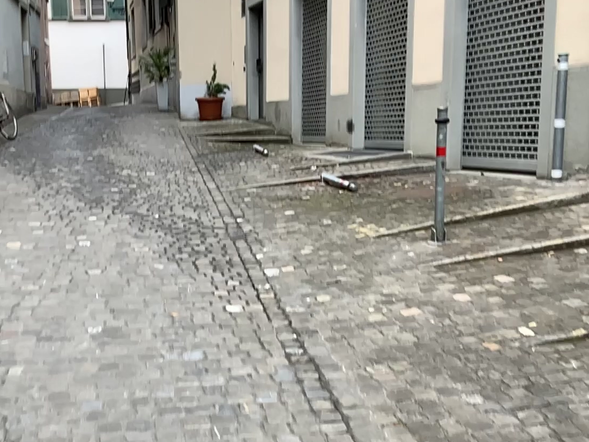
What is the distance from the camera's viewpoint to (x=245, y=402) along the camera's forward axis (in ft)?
10.7

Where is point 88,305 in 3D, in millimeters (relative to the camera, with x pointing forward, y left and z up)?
(4415, 1084, -443)

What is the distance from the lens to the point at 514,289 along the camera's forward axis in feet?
15.5

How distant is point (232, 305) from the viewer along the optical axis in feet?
14.7

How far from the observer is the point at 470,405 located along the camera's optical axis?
3.29 metres

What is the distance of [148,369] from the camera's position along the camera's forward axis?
139 inches

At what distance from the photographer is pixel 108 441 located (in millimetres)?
2878

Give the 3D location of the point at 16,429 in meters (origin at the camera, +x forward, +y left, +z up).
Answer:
(2.94, 0.99, -0.74)

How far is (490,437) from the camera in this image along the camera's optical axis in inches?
119

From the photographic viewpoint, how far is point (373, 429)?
10.0 ft

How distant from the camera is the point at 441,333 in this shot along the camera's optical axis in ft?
13.3
